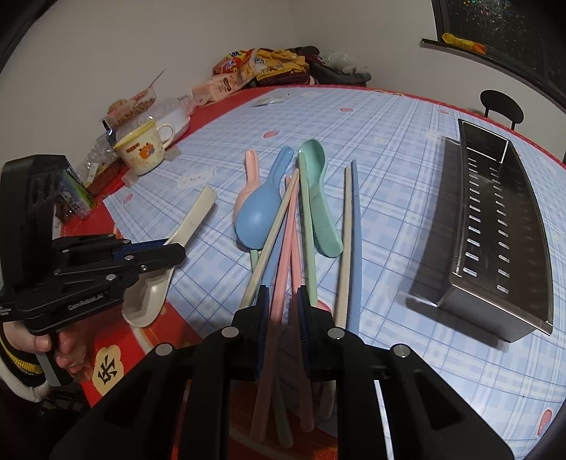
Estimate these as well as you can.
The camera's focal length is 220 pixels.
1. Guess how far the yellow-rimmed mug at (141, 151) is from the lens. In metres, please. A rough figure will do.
Maybe 0.32 metres.
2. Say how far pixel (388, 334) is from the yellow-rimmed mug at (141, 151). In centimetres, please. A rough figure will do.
Approximately 44 centimetres.
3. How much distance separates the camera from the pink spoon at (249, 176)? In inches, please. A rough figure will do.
About 10 inches.
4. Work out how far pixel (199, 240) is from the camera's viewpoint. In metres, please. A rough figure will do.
Roughly 0.20 metres from the viewpoint.
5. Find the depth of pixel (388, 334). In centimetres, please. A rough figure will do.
It's 11 centimetres away.
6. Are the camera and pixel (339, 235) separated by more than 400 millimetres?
No.
